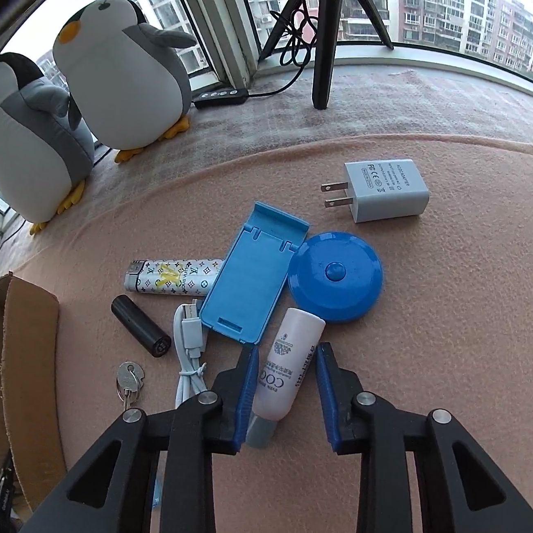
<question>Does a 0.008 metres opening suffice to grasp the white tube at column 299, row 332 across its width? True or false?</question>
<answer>false</answer>
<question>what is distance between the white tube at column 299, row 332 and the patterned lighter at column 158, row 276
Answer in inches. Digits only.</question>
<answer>3.9</answer>
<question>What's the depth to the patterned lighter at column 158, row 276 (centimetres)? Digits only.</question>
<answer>14.9</answer>
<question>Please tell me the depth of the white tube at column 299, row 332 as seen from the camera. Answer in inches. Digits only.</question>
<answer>4.5</answer>
